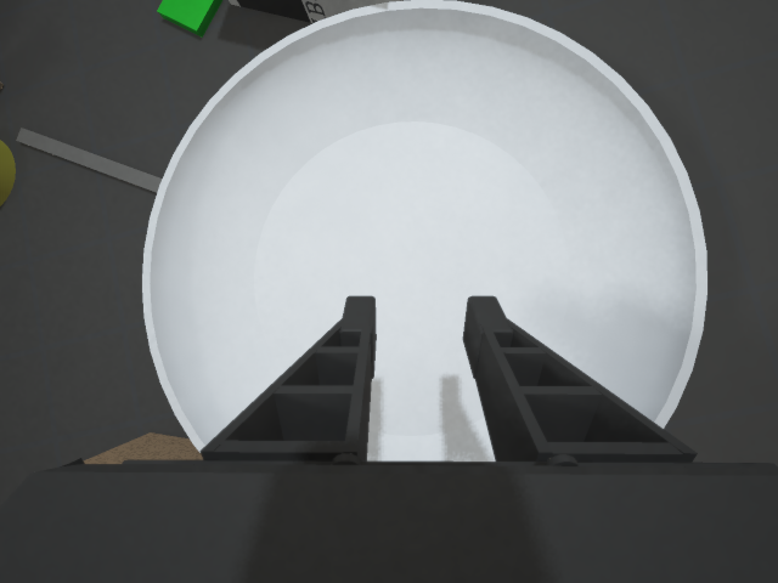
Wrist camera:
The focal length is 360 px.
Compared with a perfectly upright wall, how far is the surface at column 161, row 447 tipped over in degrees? 0
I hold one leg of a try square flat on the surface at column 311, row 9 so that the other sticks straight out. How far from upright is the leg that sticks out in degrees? 90
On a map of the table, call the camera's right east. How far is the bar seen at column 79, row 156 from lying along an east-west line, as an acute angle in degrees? 21
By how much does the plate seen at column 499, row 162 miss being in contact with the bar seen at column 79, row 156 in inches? 1.0
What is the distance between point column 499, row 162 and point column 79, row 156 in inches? 10.4
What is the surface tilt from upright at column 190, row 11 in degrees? 90
